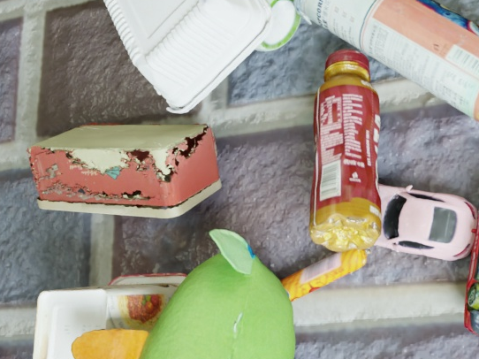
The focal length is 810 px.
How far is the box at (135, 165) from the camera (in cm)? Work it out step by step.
Endpoints: (31, 172), (219, 172)
Real size ≈ 17.6 cm
Apparent size = 219 − 31 = 188 px
Distance = focal length × real size ÷ apparent size = 810 × 17.6 ÷ 188 = 75.8 cm
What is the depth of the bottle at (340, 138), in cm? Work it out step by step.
Endpoints: (353, 49), (344, 252)
Real size ≈ 16.9 cm
Apparent size = √((353 − 344)² + (252 − 49)²) = 203 px
Distance = focal length × real size ÷ apparent size = 810 × 16.9 ÷ 203 = 67.4 cm
